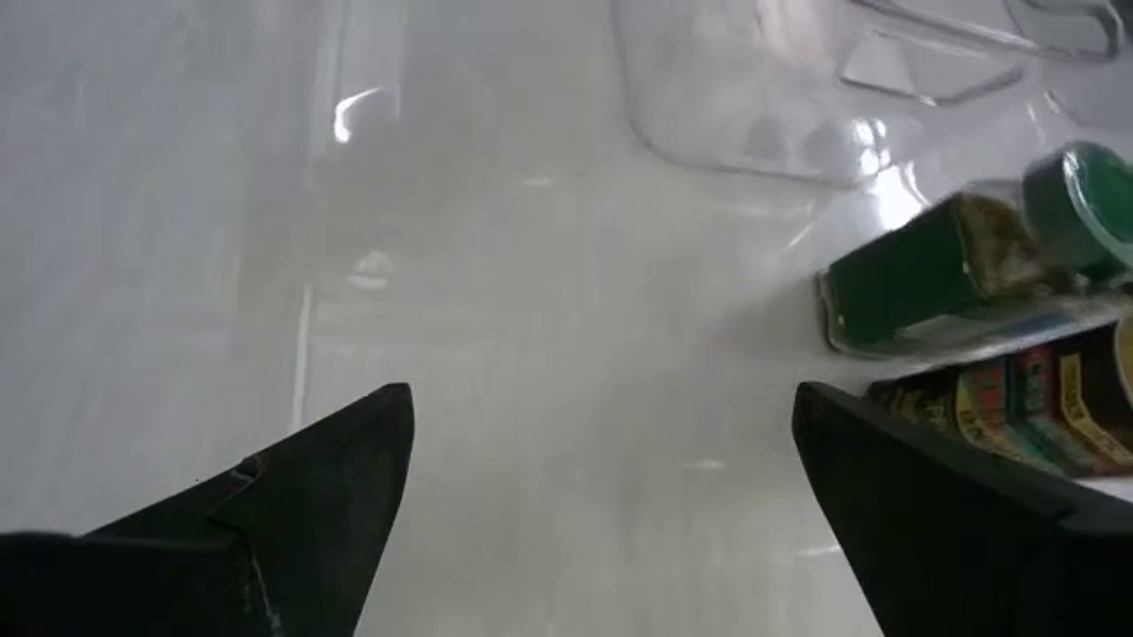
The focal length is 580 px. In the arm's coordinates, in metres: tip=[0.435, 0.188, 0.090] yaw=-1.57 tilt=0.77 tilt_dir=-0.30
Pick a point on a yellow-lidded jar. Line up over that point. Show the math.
Yellow-lidded jar: at (1038, 407)
Where the gripper would land: (513, 472)
Offset right in the image ≈ 0.156 m
Offset up in the image ≈ 0.017 m
Image right, in the arm's axes = (cos(yaw), sin(yaw)) = (cos(-1.57), sin(-1.57)) = (0.001, -1.000)
Image up, in the arm's axes = (-sin(yaw), cos(yaw)) = (1.000, 0.001)
Move = offset right × image right + offset up × image up = 0.156 × (0.001, -1.000) + 0.017 × (1.000, 0.001) = (0.017, -0.156) m
Goal = tip + move = (0.435, 0.188) + (0.017, -0.156) = (0.452, 0.032) m
Distance to move = √(0.017² + (-0.156)²) = 0.157 m
Already lined up (within 0.02 m)? 0.157 ≥ 0.02, so no
